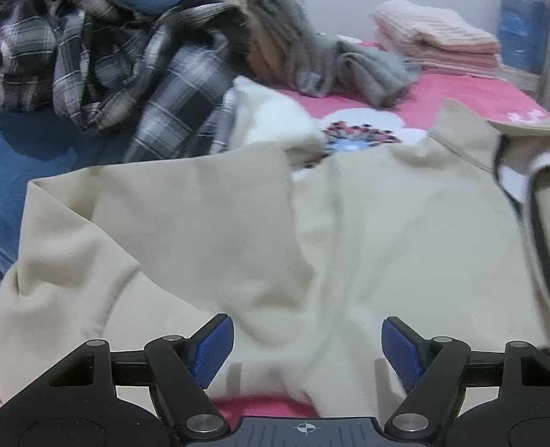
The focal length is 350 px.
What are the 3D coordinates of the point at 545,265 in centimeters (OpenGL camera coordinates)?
(21.7, -3.2, -21.6)

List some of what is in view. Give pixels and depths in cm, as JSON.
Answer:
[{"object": "plaid shirt", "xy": [88, 64], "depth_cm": 22.9}, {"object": "tan jacket", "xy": [399, 232], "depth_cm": 26.8}]

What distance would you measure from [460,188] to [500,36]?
1.607 metres

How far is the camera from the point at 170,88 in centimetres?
26.6

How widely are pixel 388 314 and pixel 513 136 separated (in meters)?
0.270

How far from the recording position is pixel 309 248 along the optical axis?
26.1 centimetres

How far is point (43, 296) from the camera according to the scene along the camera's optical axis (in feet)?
0.631

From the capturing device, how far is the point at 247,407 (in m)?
0.179

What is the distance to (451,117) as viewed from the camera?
0.334 m

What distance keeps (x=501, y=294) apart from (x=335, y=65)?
1.360 ft

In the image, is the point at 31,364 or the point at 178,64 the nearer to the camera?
the point at 31,364

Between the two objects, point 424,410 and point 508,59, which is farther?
point 508,59

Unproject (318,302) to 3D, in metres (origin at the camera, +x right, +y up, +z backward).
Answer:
(0.028, -0.051, -0.222)

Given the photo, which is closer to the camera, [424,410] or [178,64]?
[424,410]

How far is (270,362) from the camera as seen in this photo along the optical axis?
0.579 feet

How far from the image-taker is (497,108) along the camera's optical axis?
0.467 m

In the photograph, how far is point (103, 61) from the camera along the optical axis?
0.811 ft

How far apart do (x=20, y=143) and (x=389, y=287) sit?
1.098ft
